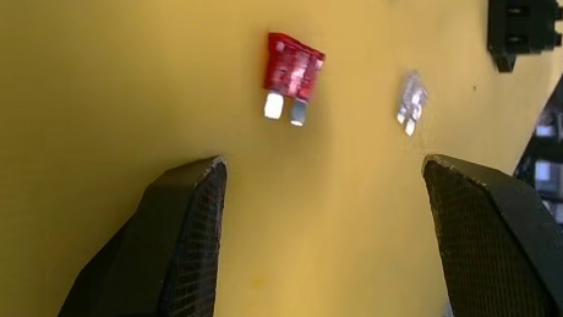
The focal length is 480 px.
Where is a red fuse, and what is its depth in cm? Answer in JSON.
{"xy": [290, 70], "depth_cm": 11.2}
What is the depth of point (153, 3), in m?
0.086
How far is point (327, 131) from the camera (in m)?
0.132
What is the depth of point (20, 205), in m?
0.071
